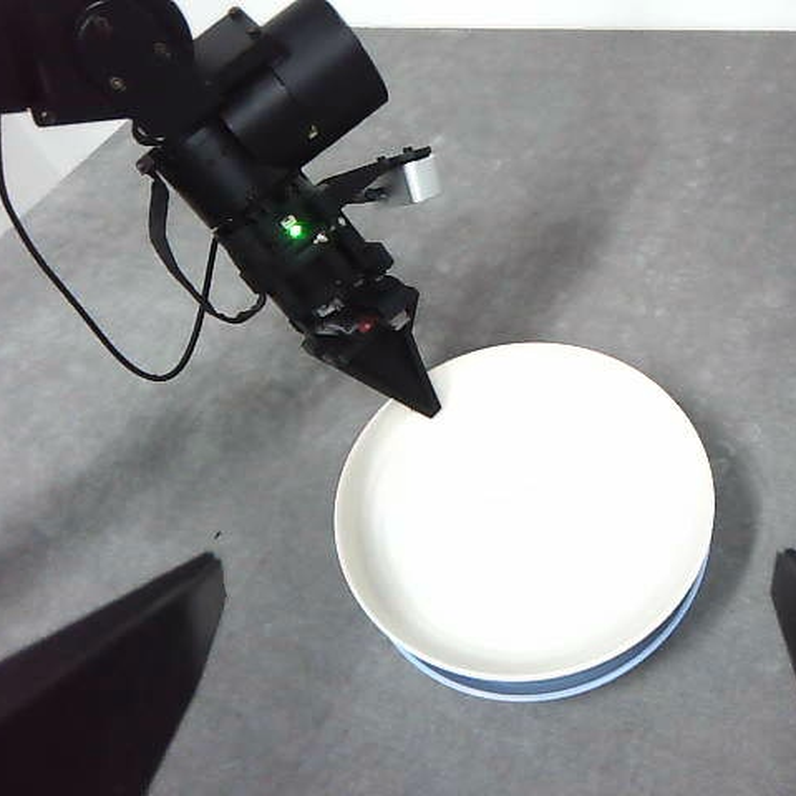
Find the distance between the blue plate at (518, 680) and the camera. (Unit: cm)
35.9
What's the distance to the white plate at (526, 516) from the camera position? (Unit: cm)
42.8
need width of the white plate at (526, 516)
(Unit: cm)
20.2
